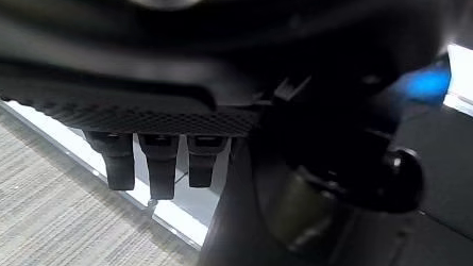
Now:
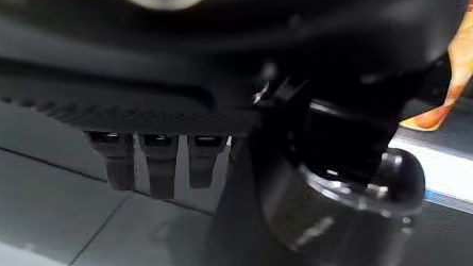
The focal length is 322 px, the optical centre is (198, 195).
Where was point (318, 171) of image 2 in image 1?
on the gripper
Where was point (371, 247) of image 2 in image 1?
on the gripper
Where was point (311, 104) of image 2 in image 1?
on the gripper
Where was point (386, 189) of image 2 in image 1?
on the gripper
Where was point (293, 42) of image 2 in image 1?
on the gripper
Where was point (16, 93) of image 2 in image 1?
on the gripper
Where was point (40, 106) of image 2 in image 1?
on the gripper
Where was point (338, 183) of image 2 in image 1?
on the gripper
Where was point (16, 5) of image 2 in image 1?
on the gripper
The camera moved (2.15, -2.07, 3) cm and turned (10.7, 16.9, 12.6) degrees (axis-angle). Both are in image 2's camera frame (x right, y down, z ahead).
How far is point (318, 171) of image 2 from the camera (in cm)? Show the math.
Same point in image 1: it moves with the camera, so can't triangulate
Estimated depth ≈ 5.2 cm
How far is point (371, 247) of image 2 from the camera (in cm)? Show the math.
Same point in image 1: it moves with the camera, so can't triangulate
Estimated depth ≈ 5.0 cm
